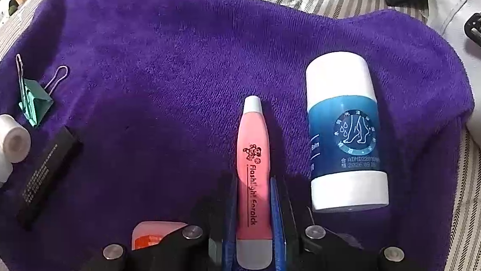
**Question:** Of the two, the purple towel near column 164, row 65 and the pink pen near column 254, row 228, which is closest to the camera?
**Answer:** the pink pen

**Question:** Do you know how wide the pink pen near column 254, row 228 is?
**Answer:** approximately 15 millimeters

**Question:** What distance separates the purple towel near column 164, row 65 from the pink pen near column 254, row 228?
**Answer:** approximately 118 millimeters

